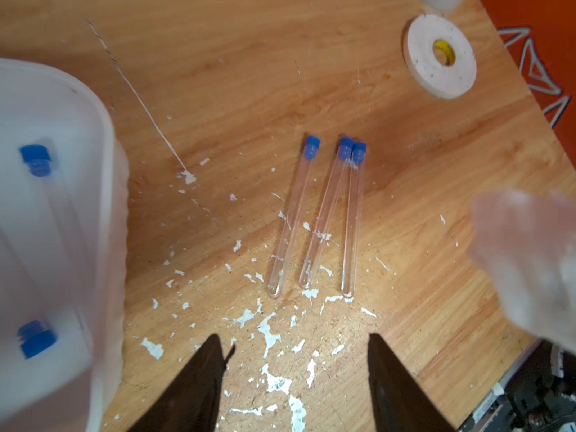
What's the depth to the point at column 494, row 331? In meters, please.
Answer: Looks like 0.288 m.
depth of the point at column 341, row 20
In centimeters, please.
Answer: It's roughly 31.2 cm from the lens.
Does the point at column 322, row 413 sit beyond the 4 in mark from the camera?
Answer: yes
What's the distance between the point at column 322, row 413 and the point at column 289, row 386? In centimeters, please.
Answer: Approximately 4.0 cm.
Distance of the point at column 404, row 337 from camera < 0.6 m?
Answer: yes
